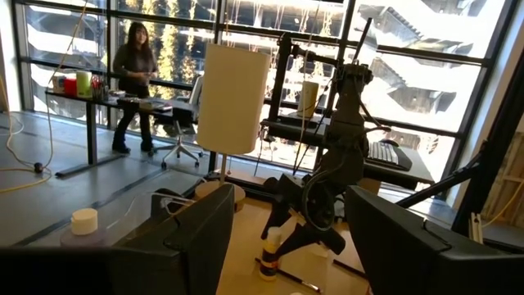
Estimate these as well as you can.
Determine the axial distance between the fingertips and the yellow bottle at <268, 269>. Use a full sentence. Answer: Projected onto the approach axis, the distance from the fingertips to the yellow bottle at <268, 269> comes to 0.288 m.
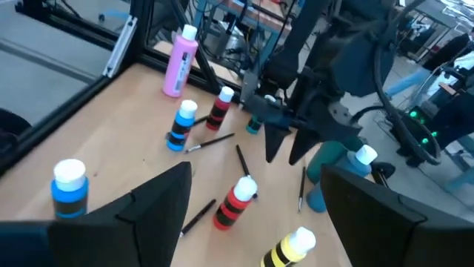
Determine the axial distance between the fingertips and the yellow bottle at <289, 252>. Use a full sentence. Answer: Projected onto the approach axis, the distance from the fingertips to the yellow bottle at <289, 252> comes to 0.137 m.
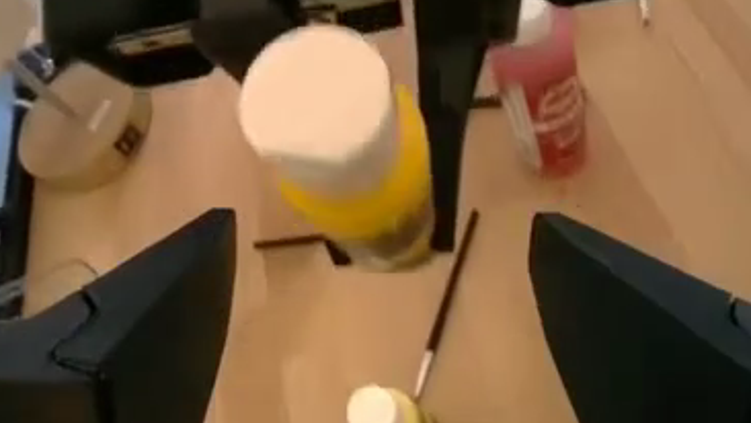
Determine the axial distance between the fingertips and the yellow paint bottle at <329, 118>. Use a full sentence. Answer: Projected onto the approach axis, the distance from the fingertips to the yellow paint bottle at <329, 118> comes to 0.008 m.
